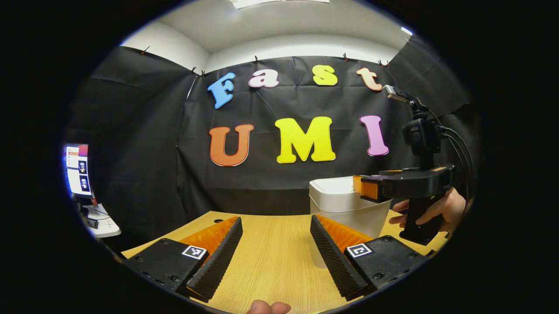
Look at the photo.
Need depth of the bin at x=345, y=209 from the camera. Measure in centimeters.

22.4cm

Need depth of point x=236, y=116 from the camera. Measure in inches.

32.3in

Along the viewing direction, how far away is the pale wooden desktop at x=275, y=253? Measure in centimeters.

35.7cm

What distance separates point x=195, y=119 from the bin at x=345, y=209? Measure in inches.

39.2in

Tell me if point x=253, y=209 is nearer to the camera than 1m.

Yes

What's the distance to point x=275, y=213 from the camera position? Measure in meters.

0.730m

